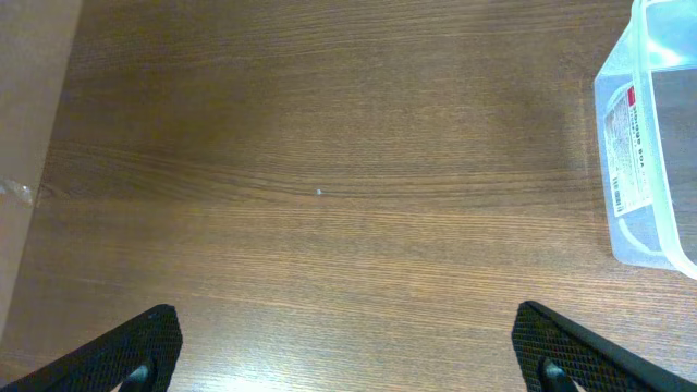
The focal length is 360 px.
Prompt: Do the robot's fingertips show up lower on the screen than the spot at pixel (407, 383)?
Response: No.

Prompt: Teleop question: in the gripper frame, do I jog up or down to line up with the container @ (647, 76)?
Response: Up.

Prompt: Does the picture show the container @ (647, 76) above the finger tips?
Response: Yes.

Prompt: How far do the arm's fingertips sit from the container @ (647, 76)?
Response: Approximately 8 inches.

